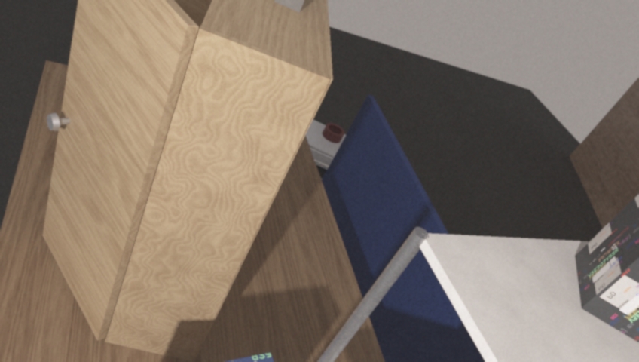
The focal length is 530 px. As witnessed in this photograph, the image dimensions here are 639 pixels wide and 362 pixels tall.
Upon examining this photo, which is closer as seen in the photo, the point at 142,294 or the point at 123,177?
the point at 123,177

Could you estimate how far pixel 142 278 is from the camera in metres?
0.80

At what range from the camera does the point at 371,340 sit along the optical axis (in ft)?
3.74

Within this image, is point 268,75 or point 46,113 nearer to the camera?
point 268,75

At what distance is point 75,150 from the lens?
2.691 ft

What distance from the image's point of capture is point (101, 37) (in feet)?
2.29

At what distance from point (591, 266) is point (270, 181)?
0.39 meters

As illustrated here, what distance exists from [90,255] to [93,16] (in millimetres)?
376

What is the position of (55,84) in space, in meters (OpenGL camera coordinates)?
(-0.677, 0.246, -1.350)

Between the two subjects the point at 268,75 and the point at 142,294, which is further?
the point at 142,294

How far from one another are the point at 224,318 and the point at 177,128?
51.3 cm

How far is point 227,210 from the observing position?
2.353 feet

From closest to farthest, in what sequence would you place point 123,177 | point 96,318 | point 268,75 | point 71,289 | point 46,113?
point 268,75 → point 123,177 → point 96,318 → point 71,289 → point 46,113

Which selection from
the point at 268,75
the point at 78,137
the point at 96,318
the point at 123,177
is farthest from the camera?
the point at 96,318

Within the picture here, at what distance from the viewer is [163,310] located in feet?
2.77

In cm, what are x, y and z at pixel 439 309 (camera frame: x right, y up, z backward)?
(29.1, -31.1, -127.6)

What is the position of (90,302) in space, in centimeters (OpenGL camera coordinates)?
(-38.5, -20.3, -88.3)

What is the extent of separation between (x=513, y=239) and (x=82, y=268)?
28.32 inches

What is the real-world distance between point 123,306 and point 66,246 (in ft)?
0.57

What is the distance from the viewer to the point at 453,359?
121.0 centimetres

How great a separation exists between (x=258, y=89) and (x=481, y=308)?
36.3cm

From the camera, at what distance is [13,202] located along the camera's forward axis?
103.1 centimetres

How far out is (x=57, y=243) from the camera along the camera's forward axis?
0.95 meters
